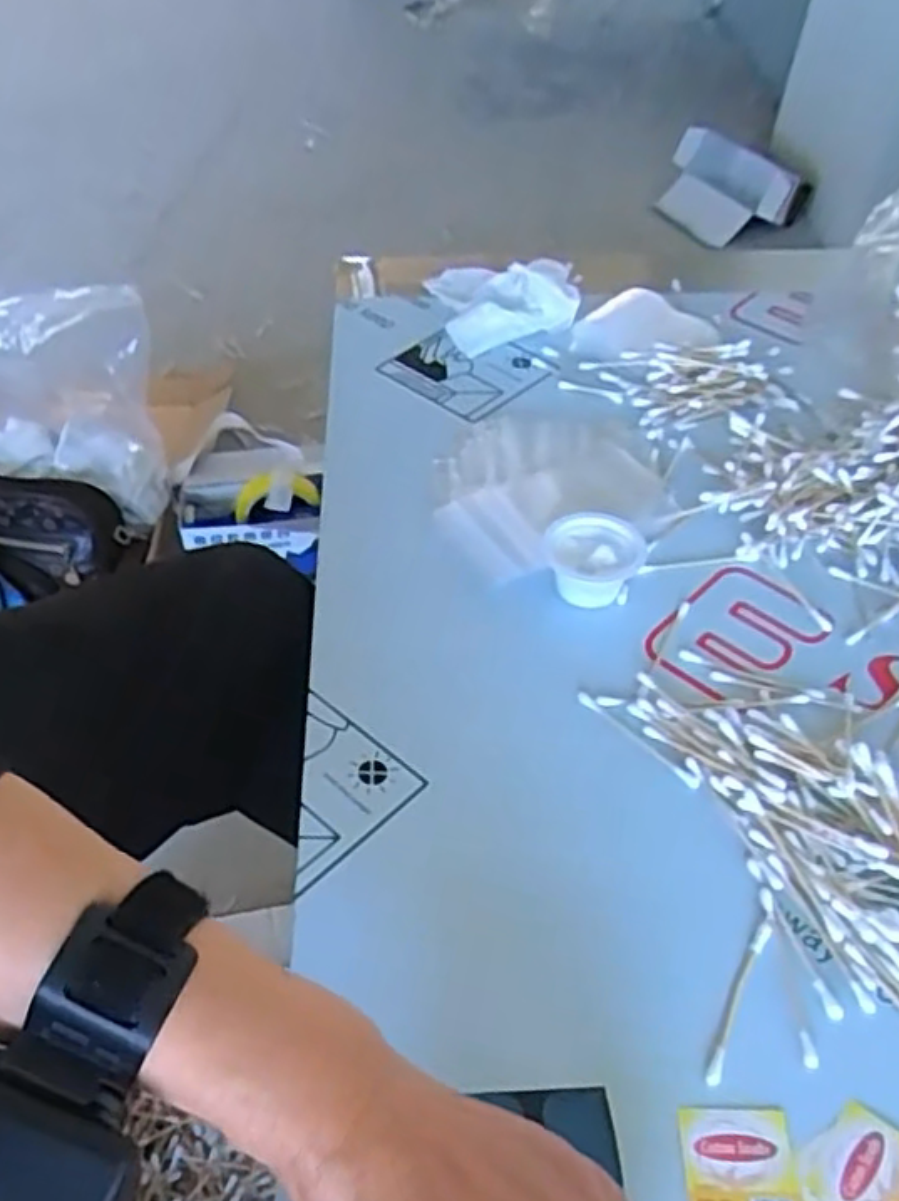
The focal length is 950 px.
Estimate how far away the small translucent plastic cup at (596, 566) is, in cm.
52.1
